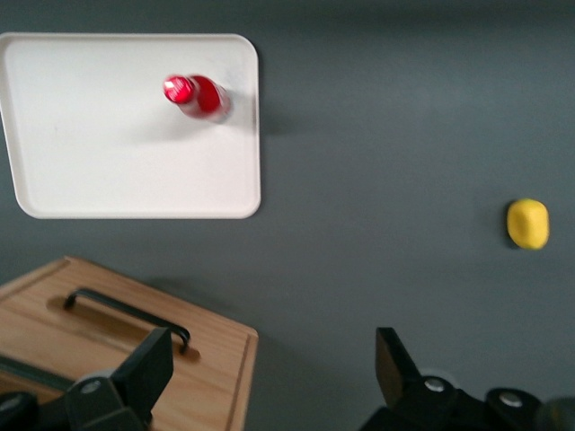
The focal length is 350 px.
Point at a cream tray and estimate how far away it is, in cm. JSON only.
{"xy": [108, 162], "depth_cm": 53.1}
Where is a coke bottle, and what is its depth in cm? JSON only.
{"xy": [196, 96], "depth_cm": 35.3}
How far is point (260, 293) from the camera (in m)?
0.584
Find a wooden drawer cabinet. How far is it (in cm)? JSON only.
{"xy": [118, 350], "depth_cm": 41.6}
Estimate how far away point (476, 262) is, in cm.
57.9
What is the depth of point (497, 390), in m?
0.092
